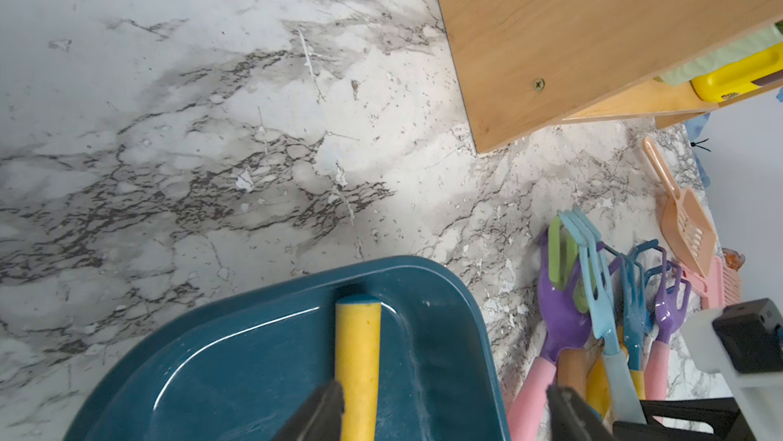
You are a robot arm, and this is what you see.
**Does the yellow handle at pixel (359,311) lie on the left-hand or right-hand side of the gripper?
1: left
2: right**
1

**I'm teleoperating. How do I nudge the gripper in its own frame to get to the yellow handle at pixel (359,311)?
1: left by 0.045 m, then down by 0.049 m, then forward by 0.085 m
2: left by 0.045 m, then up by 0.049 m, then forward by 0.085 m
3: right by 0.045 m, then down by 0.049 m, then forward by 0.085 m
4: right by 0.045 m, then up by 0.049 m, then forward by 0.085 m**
1

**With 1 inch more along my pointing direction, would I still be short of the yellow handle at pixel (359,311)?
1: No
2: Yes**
2

